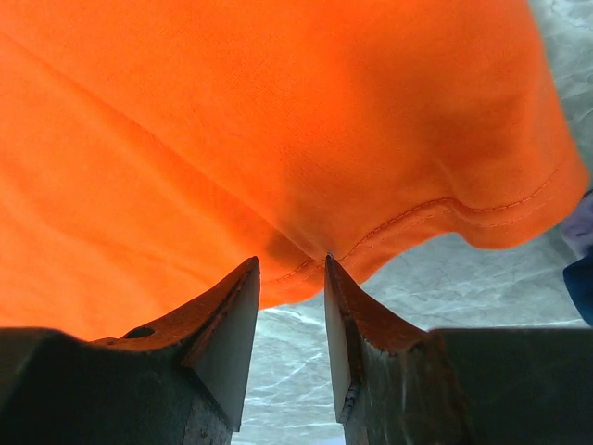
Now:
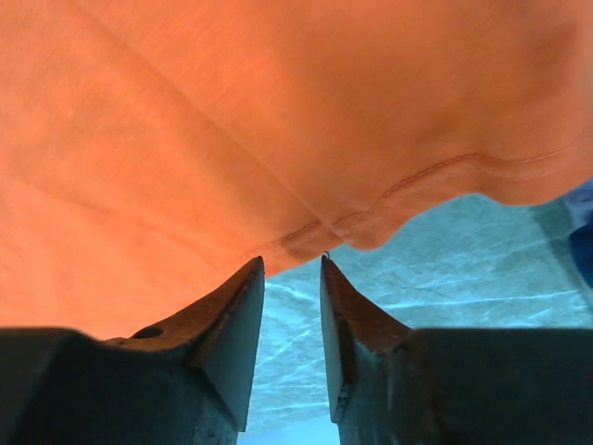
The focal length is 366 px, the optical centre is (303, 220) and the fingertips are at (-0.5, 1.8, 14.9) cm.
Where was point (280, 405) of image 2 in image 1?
[300, 423]
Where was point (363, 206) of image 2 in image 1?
[348, 246]
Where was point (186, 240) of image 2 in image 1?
[194, 271]
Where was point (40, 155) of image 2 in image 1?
[61, 202]
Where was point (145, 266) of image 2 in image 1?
[159, 293]
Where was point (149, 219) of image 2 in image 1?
[158, 253]
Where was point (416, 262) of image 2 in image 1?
[419, 290]
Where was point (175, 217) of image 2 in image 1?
[181, 251]
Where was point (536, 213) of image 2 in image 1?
[537, 244]
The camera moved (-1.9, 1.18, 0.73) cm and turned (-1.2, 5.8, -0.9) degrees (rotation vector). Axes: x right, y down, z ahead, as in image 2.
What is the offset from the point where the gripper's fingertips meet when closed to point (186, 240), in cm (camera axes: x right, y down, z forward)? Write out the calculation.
In image 1: (194, 271)
Lens distortion: small
With the camera's turn undone = (194, 271) rotated by (1.2, -5.8, 0.9) degrees = (152, 263)
Shift in x = 152 - 186 = -34 px
Pixels from centre = 152 - 303 = -151 px
Depth = (focal length * move right - pixels from centre * move ahead) / shift = (366 * (-1.9) - (-151) * 0.73) / (-34) = (-695.4 - (-110.23)) / (-34) = -585.17 / (-34) = 17.2 cm
Right of the camera = (x - centre x) * depth / focal length = (186 - 303) * 17.2 / 366 = -5.5 cm
Down from the camera = (y - centre y) * depth / focal length = (240 - 220) * 17.2 / 366 = 0.9 cm
Offset = (right, down, depth) - fingertips = (-5.5, 0.9, 17.2) - (-0.5, 1.8, 14.9) = (-5.0, -0.9, 2.3) cm
Between the fingers? no
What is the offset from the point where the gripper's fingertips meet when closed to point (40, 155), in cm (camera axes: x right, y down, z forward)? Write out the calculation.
In image 1: (61, 202)
Lens distortion: small
With the camera's turn undone = (61, 202) rotated by (1.2, -5.8, 0.9) degrees = (4, 188)
Shift in x = 4 - 40 = -36 px
Pixels from centre = 4 - 303 = -299 px
Depth = (focal length * move right - pixels from centre * move ahead) / shift = (366 * (-1.9) - (-299) * 0.73) / (-36) = (-695.4 - (-218.27)) / (-36) = -477.13 / (-36) = 13.3 cm
Right of the camera: about -9.8 cm
Down from the camera: about -2.4 cm
Offset = (right, down, depth) - fingertips = (-9.8, -2.4, 13.3) - (-0.5, 1.8, 14.9) = (-9.3, -4.2, -1.6) cm
Between the fingers? no
